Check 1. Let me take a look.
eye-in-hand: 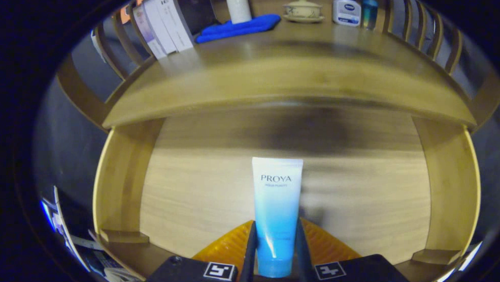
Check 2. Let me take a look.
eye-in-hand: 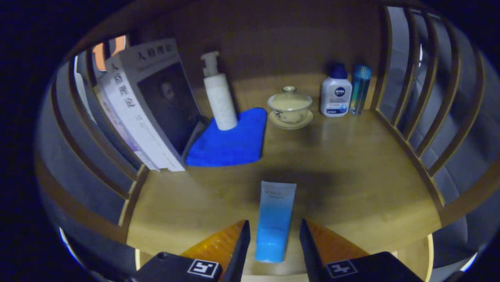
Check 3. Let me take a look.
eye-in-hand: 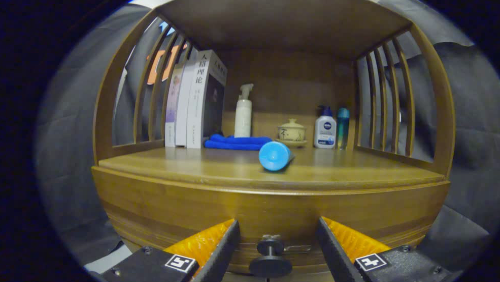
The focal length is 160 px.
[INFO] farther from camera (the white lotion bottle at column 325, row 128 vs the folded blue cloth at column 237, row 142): The white lotion bottle
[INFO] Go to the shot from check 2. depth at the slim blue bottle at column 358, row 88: 278 mm
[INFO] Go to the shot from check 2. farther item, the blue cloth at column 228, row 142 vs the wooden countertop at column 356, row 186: The blue cloth
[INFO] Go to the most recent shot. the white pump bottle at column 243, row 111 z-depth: 440 mm
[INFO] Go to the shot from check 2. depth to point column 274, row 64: 286 mm
